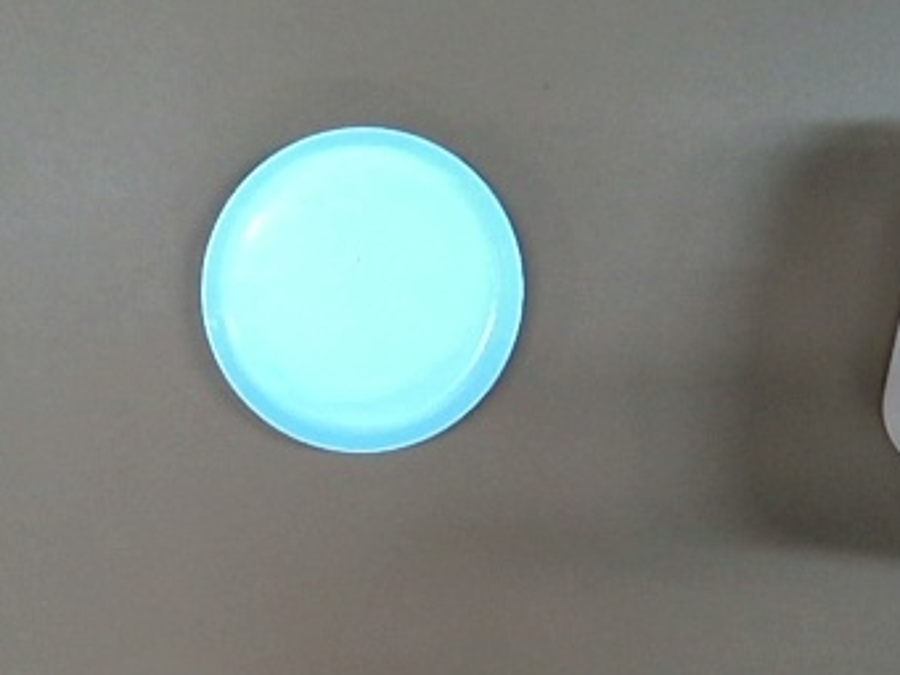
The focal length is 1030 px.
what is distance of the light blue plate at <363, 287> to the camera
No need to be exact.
61 cm
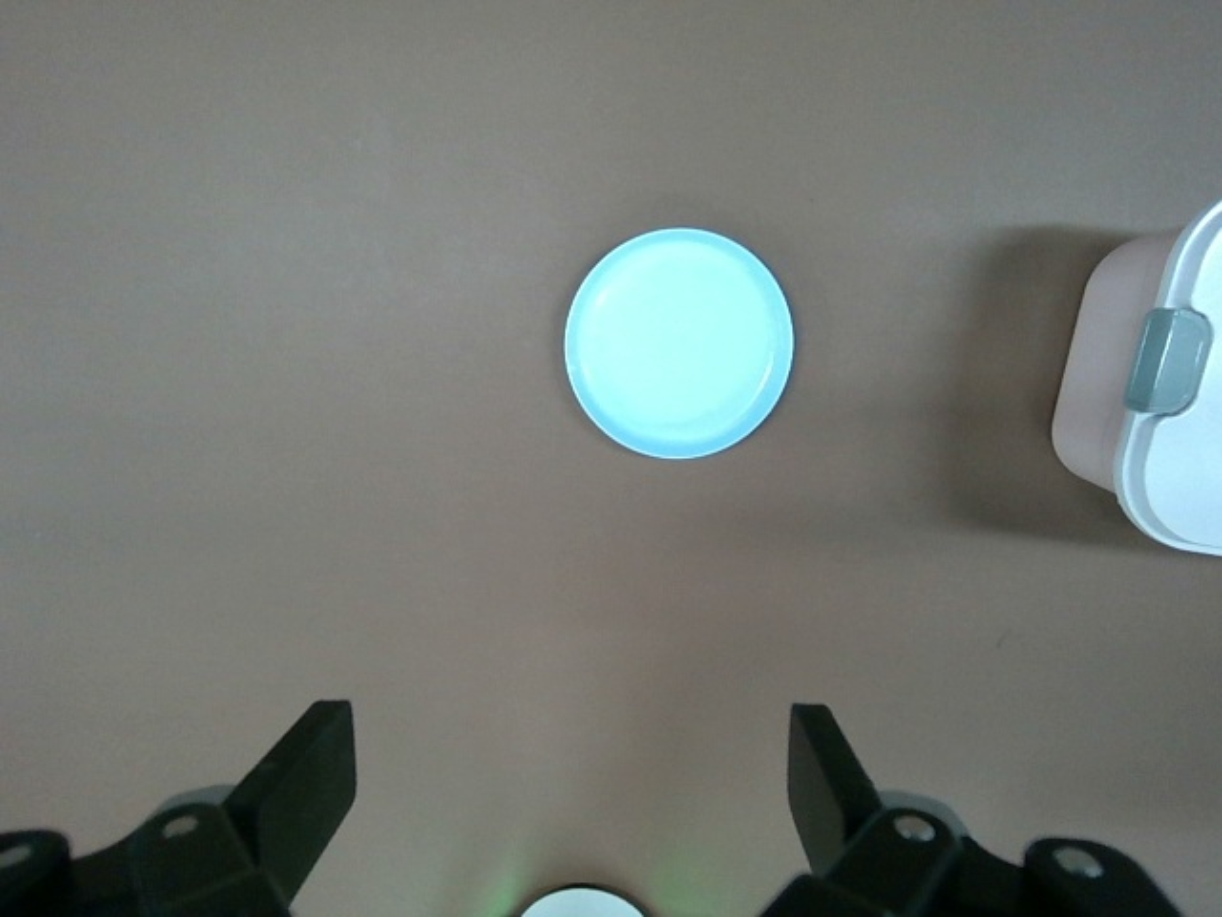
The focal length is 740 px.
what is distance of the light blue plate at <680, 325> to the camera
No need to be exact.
61 cm
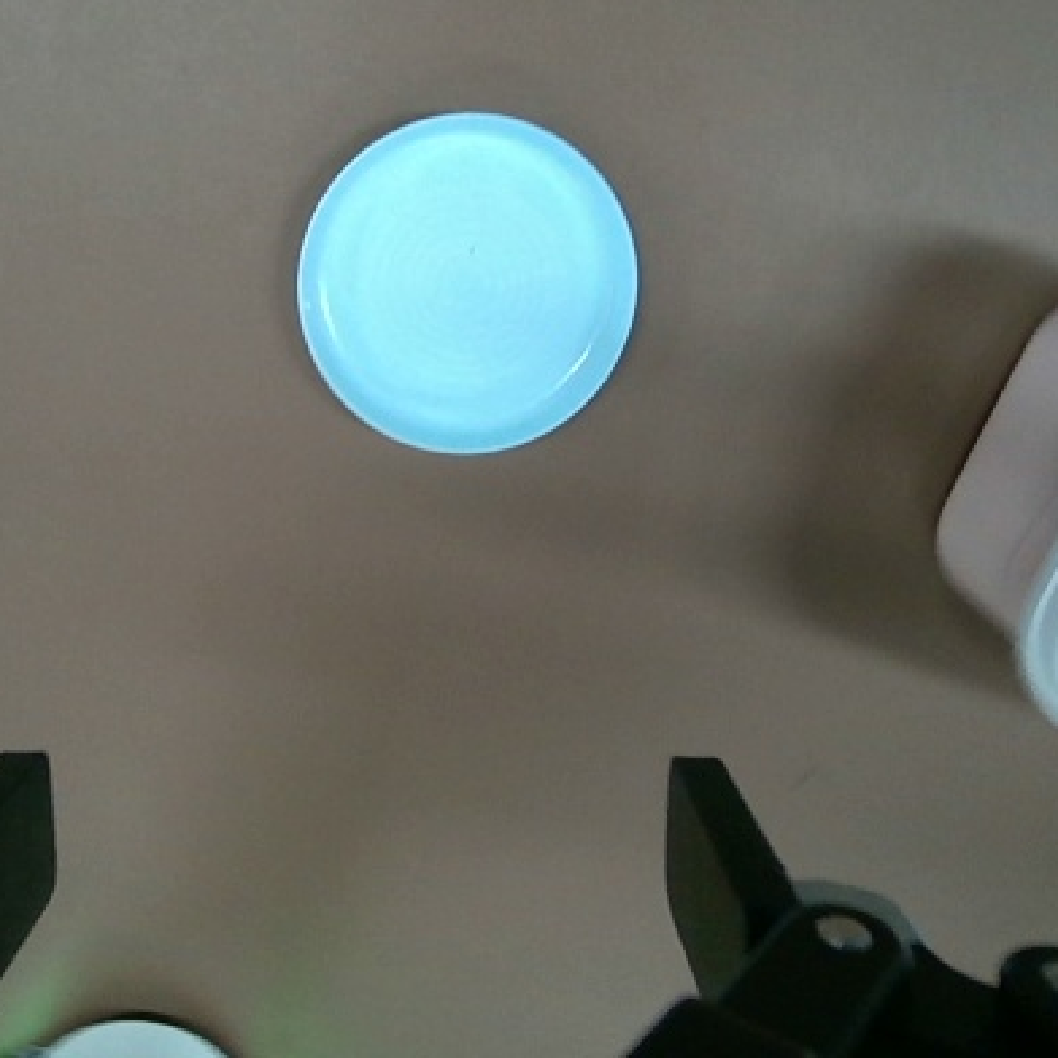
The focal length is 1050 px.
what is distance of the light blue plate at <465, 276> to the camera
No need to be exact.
58 cm
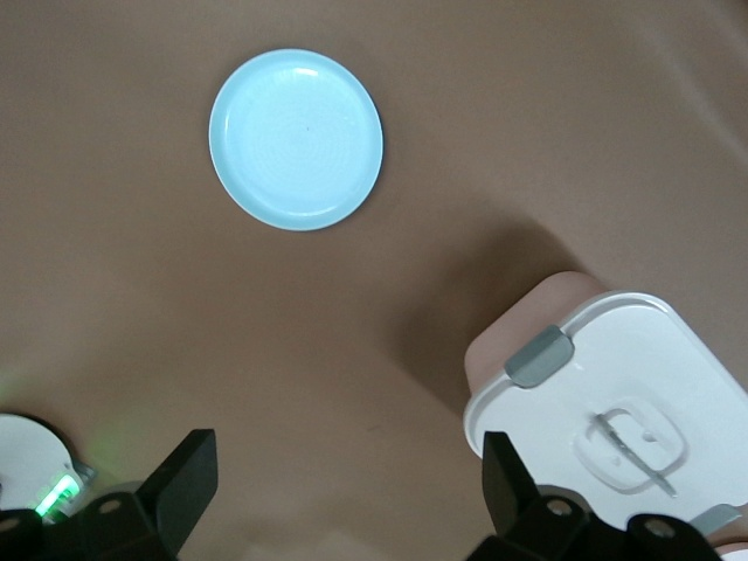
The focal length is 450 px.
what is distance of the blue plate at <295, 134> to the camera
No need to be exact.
49 cm
